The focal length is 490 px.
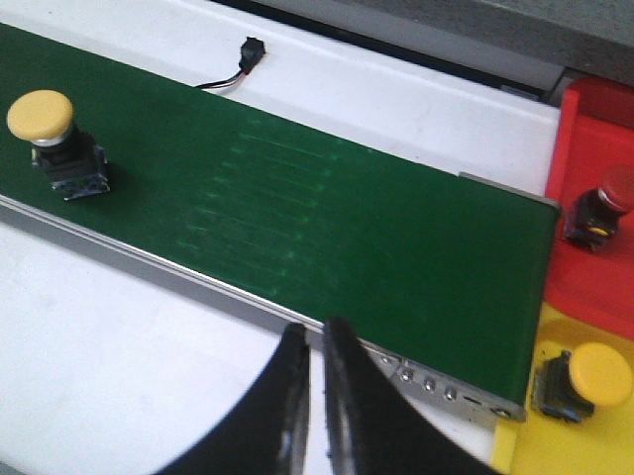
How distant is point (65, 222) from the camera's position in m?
0.350

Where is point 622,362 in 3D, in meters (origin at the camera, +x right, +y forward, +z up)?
(0.188, 0.300, -0.083)

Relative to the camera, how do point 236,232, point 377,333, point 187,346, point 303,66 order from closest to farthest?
point 377,333 → point 236,232 → point 187,346 → point 303,66

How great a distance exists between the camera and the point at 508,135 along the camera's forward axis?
48.1 cm

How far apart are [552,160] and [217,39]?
14.22 inches

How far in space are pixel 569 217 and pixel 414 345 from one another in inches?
8.03

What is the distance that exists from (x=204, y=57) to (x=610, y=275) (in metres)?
0.437

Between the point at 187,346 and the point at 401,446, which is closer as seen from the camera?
the point at 401,446

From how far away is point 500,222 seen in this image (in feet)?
1.166

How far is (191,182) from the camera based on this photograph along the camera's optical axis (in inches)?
14.43

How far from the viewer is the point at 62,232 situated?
422 millimetres

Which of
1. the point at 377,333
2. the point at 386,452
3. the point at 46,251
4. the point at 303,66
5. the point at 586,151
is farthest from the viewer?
the point at 303,66

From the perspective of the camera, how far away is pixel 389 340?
0.314m

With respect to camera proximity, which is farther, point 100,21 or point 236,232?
point 100,21

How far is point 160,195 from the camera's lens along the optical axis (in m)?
0.361

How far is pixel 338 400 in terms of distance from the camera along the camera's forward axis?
0.081 m

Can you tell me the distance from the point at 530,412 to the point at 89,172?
14.04 inches

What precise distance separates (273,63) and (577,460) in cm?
44.2

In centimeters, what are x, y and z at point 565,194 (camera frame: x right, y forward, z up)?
(22.8, 44.7, 2.9)

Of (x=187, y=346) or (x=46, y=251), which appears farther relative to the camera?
(x=46, y=251)

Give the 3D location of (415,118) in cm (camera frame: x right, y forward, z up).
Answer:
(10.2, 49.0, 10.8)

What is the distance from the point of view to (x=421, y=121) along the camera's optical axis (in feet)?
1.601

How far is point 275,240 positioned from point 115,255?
0.156 metres
